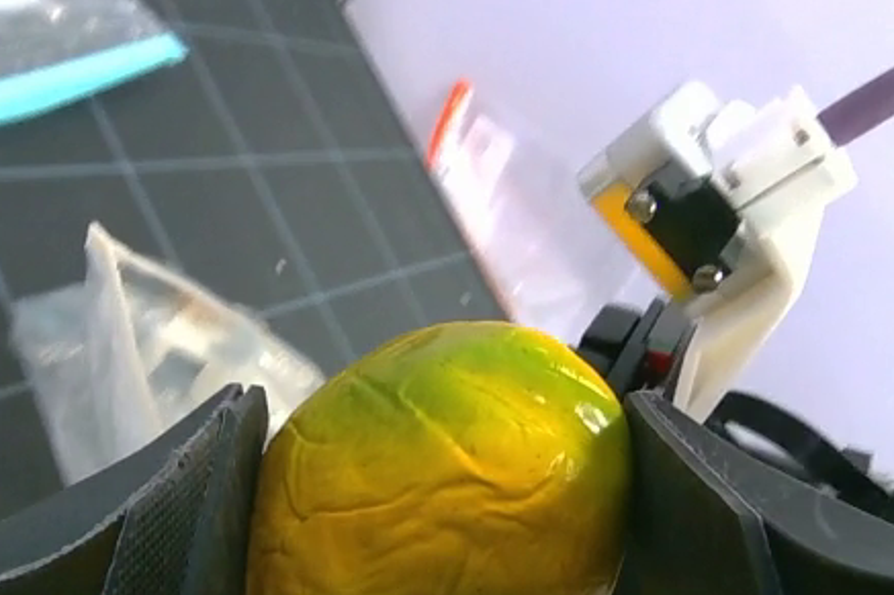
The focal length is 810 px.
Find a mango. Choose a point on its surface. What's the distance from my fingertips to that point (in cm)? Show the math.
Where the fingertips would meet: pixel (444, 413), depth ≈ 14.9 cm
Mango: pixel (434, 555), depth ≈ 11.1 cm
Forward = object depth - fingertip depth = 11.1 - 14.9 = -3.8 cm
Right of the fingertips ≈ 0.0 cm
Down from the fingertips ≈ 1.5 cm
Distance = √(forward² + right² + down²) = √((-3.8)² + 0.0² + 1.5²) = 4.1 cm
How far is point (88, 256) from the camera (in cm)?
40.6
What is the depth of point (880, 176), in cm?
65.3
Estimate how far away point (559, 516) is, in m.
0.12
